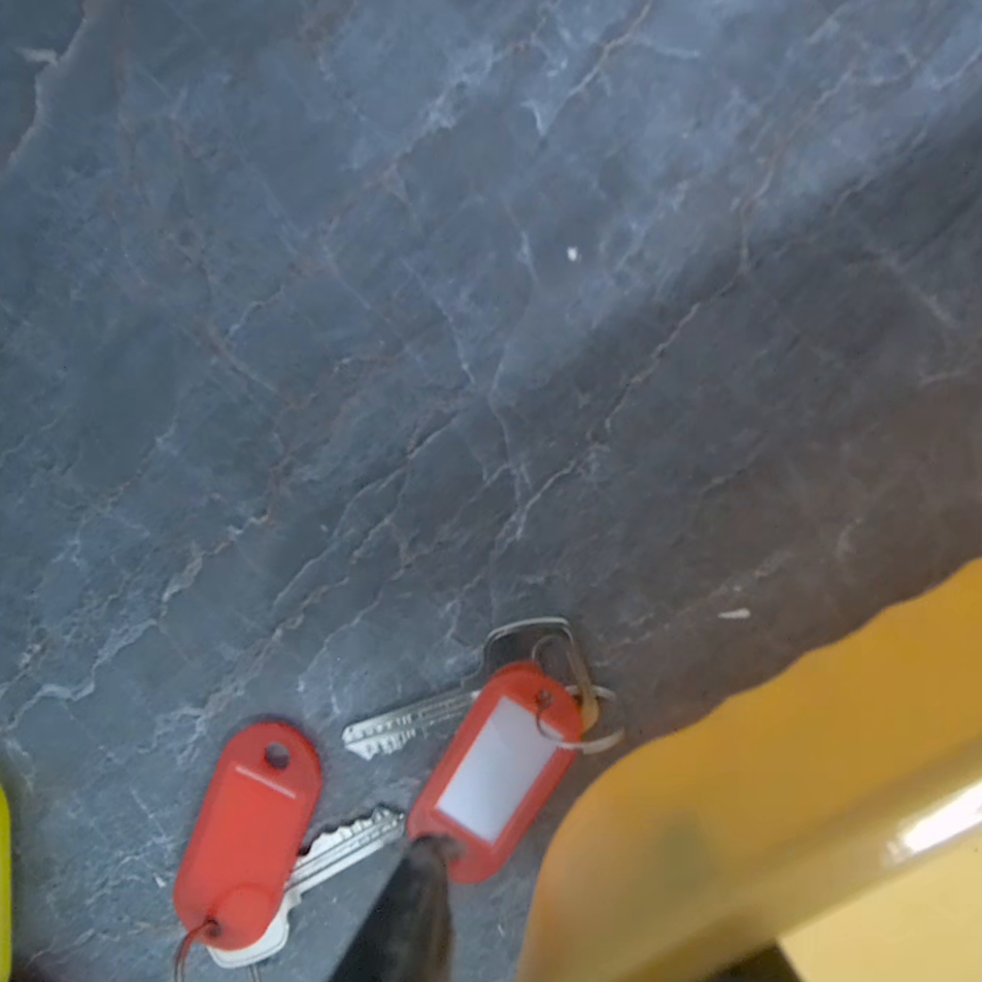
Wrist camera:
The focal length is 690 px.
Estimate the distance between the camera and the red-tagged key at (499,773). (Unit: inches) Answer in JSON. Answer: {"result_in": 5.5}
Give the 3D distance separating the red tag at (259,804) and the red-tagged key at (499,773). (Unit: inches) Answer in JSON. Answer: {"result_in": 2.0}
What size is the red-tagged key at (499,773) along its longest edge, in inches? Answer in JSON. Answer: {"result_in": 1.5}
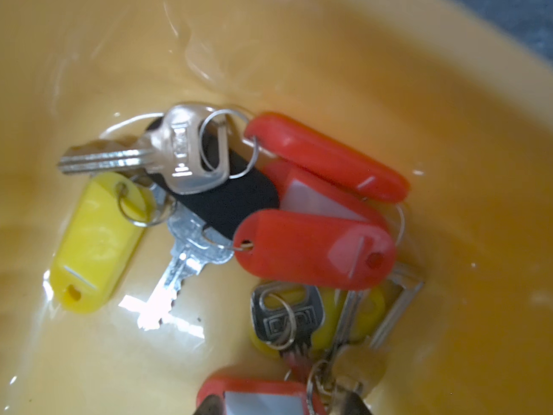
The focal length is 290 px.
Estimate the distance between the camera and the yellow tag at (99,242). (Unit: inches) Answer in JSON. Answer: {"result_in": 3.6}
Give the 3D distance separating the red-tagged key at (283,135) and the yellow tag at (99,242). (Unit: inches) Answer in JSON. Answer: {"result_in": 2.6}
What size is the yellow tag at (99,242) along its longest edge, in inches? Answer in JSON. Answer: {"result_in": 1.8}
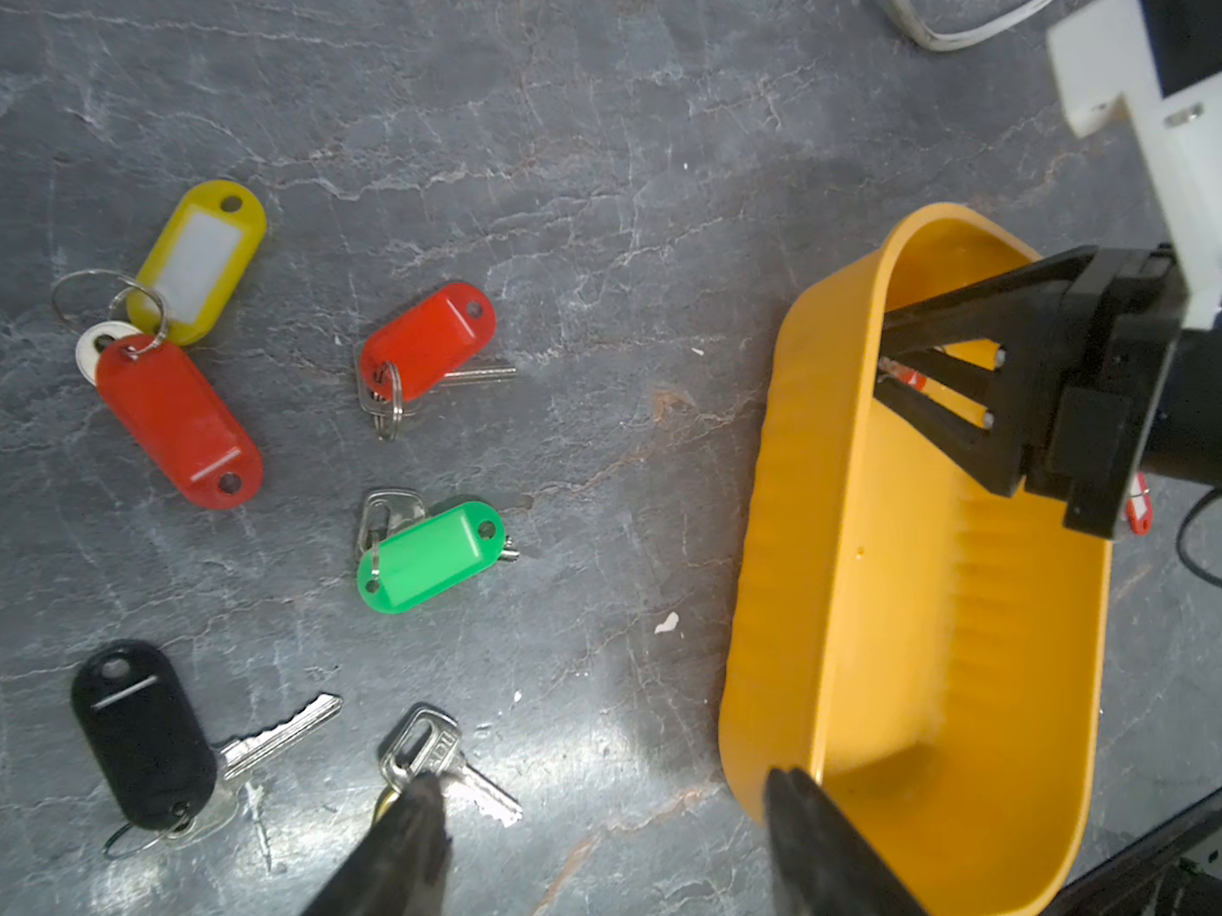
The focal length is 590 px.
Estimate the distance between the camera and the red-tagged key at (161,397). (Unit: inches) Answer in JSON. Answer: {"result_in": 6.1}
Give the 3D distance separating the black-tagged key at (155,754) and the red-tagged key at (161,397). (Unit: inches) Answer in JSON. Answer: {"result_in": 3.5}
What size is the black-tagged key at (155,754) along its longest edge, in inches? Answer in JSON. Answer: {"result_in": 2.0}
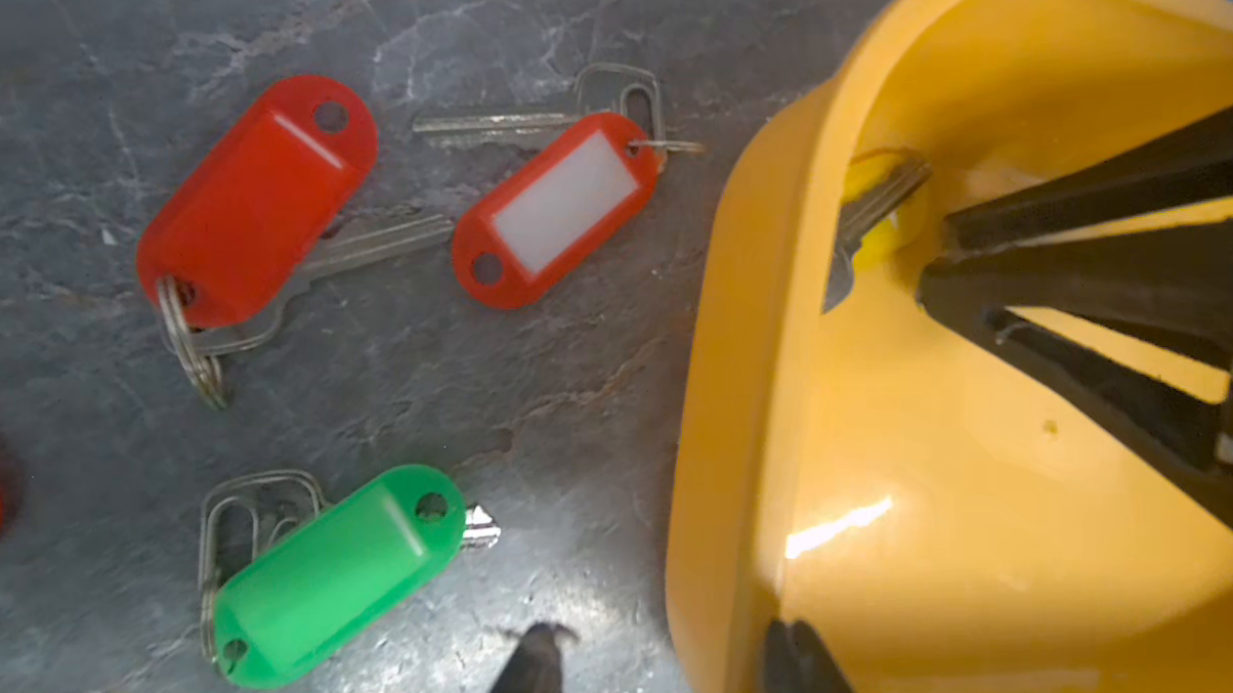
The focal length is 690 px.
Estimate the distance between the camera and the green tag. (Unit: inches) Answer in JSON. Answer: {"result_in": 5.2}
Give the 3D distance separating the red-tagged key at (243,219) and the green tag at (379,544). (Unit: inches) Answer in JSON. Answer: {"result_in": 2.5}
